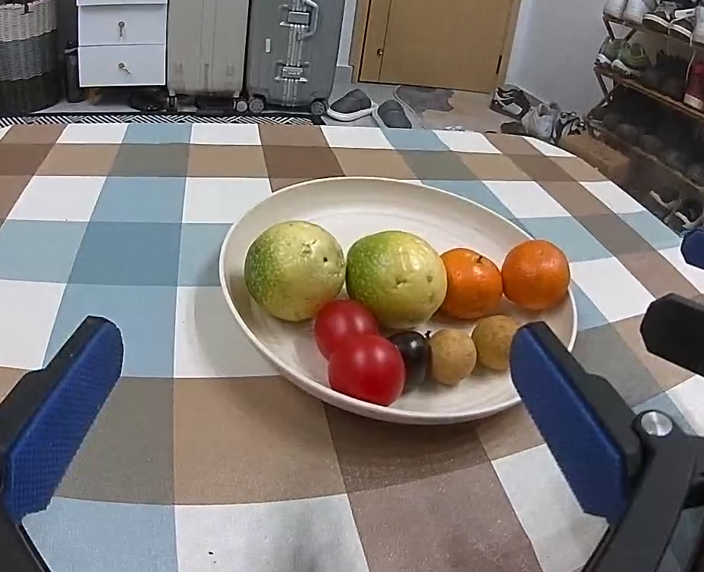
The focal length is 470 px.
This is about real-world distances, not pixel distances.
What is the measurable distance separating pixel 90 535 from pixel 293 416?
116mm

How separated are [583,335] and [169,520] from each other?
0.282 metres

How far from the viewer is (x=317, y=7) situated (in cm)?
166.0

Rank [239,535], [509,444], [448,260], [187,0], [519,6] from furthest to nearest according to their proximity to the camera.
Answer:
[519,6], [187,0], [448,260], [509,444], [239,535]

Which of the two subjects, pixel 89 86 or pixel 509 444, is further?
pixel 89 86

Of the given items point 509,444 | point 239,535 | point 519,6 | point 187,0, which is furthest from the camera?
point 519,6

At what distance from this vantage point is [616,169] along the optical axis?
1.699 metres

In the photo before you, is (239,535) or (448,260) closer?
(239,535)

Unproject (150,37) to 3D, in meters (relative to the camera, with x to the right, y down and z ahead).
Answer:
(-0.772, -0.922, 1.469)

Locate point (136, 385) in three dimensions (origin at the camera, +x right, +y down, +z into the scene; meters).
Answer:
(-0.109, 0.056, 0.221)

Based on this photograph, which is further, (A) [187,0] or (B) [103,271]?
(A) [187,0]

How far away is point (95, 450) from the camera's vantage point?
0.186 meters

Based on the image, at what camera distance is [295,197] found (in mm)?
341

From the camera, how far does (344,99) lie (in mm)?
2082

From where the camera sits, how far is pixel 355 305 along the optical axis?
9.80 inches

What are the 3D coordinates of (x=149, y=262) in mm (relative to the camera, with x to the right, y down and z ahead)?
(-137, -12, 296)

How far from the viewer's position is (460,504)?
0.659 feet

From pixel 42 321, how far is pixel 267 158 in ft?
0.920

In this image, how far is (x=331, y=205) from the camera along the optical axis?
1.181 ft

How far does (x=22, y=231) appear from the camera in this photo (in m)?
0.289

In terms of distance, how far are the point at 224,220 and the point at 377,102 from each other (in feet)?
7.739

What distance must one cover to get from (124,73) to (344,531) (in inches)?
73.27

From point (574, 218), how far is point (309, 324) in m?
0.323
